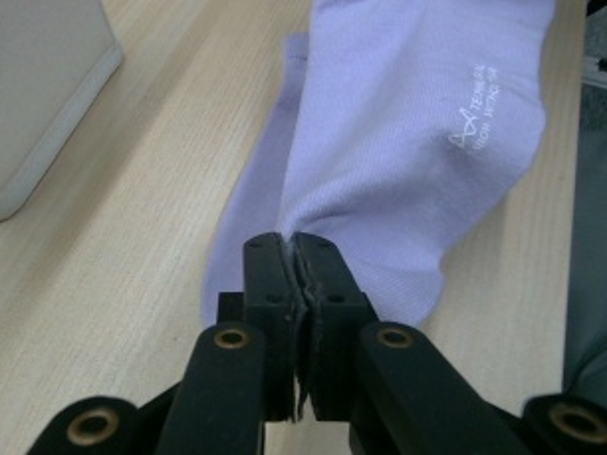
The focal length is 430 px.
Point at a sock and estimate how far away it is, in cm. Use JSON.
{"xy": [419, 124], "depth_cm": 10.9}
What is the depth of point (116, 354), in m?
0.14
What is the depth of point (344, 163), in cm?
11.3
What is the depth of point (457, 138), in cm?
10.7
